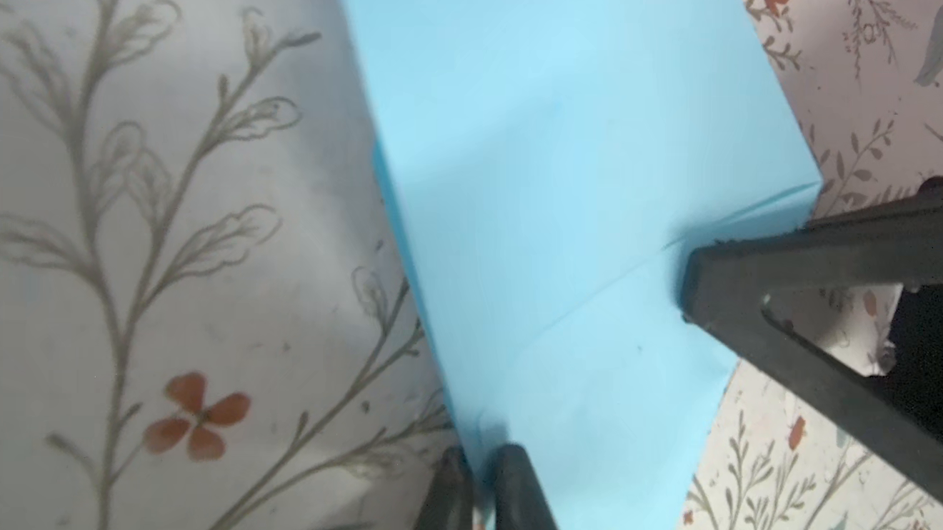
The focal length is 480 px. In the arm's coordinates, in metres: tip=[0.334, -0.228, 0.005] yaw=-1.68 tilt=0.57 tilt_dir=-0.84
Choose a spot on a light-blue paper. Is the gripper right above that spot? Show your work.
Light-blue paper: pixel (588, 134)
Spot straight below the gripper: (472, 461)
Offset right in the image ≈ 0.025 m
Offset up in the image ≈ 0.063 m
Image right, in the arm's axes = (cos(yaw), sin(yaw)) = (cos(-1.68), sin(-1.68)) = (-0.109, -0.994)
Image up, in the arm's axes = (-sin(yaw), cos(yaw)) = (0.994, -0.109)
Move = offset right · image right + offset up · image up = 0.025 · (-0.109, -0.994) + 0.063 · (0.994, -0.109) = (0.060, -0.032) m
Target = tip + move = (0.334, -0.228) + (0.060, -0.032) = (0.394, -0.260) m
Distance to move = √(0.060² + (-0.032)²) = 0.068 m
Lined up (within 0.02 m)? 0.068 ≥ 0.02, so no
